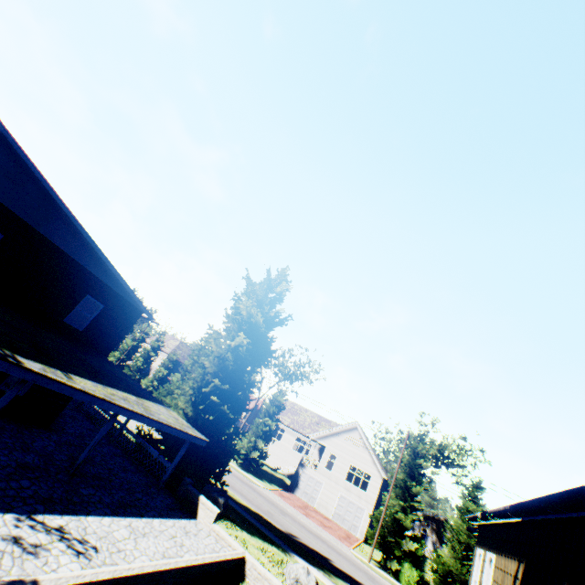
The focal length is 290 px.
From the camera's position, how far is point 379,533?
2711cm

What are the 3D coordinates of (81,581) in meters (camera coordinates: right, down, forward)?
(-4.70, 6.46, 6.53)

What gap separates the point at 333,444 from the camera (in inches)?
1532

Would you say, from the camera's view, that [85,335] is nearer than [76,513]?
No

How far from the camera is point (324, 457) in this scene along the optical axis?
38.3 m

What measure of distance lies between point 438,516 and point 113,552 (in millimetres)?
63070

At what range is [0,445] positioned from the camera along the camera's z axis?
10523 millimetres

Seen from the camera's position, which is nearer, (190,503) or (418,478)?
(190,503)

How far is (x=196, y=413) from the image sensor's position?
1795 cm

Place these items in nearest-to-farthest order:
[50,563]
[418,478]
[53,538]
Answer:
[50,563]
[53,538]
[418,478]

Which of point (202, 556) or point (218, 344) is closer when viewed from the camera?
point (202, 556)

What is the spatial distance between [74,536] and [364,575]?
22.3 m

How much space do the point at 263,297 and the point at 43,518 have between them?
1450cm

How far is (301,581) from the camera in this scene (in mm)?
13141

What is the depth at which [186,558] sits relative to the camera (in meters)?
9.61

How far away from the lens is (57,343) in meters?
12.4

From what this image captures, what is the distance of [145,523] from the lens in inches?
436

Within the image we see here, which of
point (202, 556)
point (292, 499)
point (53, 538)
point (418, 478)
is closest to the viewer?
point (53, 538)

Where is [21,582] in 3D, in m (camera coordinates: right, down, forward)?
(-5.22, 5.58, 5.63)

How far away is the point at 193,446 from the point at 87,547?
10147mm

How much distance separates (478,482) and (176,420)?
1164 inches

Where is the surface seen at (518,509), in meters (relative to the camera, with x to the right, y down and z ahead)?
(3.94, 3.78, 5.10)

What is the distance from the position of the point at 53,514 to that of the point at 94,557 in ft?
6.36
